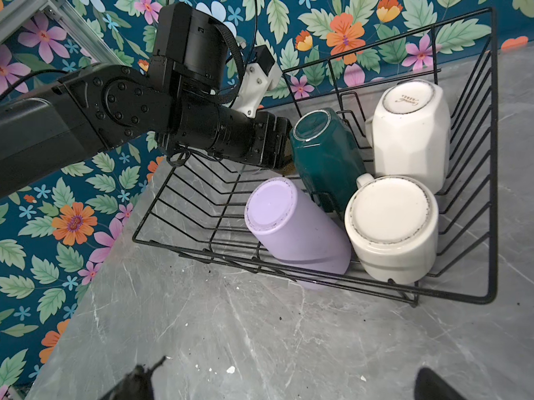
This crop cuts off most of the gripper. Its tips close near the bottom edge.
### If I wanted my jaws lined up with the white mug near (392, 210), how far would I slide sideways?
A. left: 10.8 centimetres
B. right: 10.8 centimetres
B

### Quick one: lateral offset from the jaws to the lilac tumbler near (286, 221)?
Right: 1.0 centimetres

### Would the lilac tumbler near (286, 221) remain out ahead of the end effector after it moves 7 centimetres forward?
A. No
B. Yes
B

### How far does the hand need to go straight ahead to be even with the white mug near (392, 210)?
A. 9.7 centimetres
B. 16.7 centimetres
B

